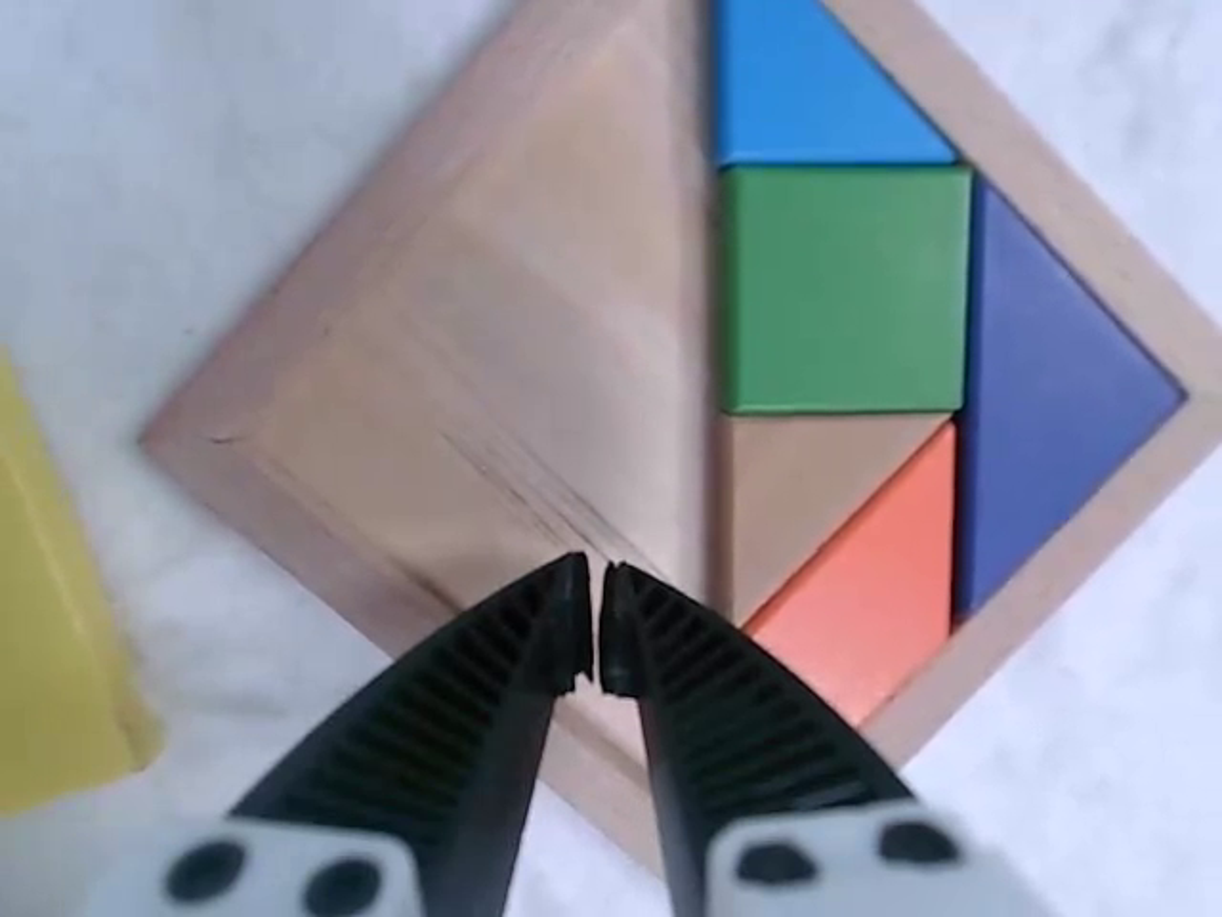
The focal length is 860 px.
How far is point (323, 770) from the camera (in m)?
0.086
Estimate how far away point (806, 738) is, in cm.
9.0
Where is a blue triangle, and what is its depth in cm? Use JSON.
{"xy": [804, 96], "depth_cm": 12.2}
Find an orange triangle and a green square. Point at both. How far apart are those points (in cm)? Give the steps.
Orange triangle: pixel (860, 619), depth: about 13.2 cm
Green square: pixel (842, 258), depth: about 12.4 cm
Difference across the image: about 5.4 cm
Depth difference = 13.2 - 12.4 = 0.8 cm
Distance = sqrt(difference across the image^2 + depth difference^2) = sqrt(5.4^2 + 0.8^2) = 5.5 cm
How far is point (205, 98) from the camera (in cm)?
12.4
